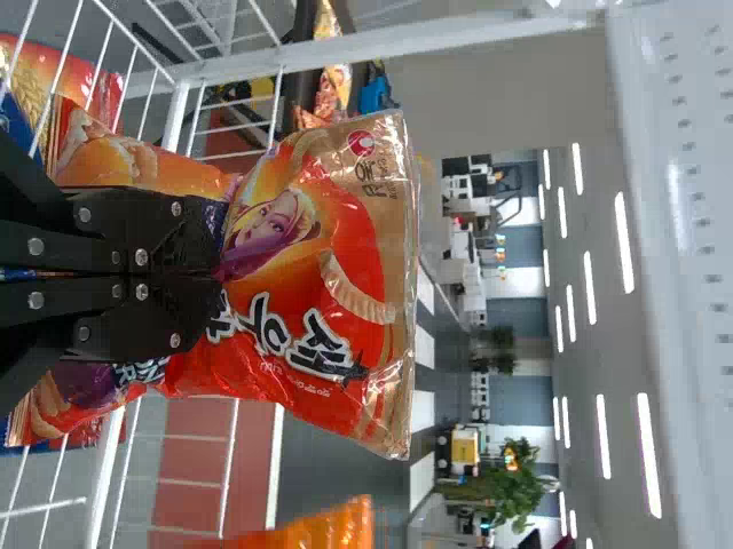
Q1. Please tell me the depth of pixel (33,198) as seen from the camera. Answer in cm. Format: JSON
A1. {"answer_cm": 10.6}

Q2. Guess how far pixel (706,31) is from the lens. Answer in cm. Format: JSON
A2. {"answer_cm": 27.5}

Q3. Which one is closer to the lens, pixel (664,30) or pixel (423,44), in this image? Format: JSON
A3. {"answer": "pixel (664,30)"}

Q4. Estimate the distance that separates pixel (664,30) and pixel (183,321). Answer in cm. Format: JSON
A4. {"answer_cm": 33.0}

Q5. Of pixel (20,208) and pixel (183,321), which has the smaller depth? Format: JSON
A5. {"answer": "pixel (20,208)"}

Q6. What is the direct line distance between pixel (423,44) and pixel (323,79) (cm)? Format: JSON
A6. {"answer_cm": 89.4}

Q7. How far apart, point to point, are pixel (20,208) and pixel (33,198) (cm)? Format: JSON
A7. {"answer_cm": 0.6}

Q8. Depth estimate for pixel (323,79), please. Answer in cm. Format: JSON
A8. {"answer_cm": 115.7}

